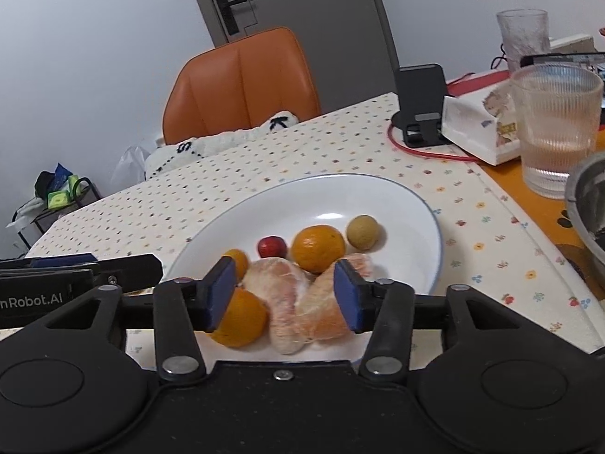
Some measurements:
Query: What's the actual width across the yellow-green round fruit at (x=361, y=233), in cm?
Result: 2.6 centimeters.
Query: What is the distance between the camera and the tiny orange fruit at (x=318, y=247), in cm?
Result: 23.9 centimeters.
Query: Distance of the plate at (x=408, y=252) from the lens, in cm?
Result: 22.7 centimeters.
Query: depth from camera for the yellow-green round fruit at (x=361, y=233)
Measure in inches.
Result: 10.0 inches.
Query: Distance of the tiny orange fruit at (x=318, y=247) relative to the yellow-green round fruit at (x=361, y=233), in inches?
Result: 1.5 inches.
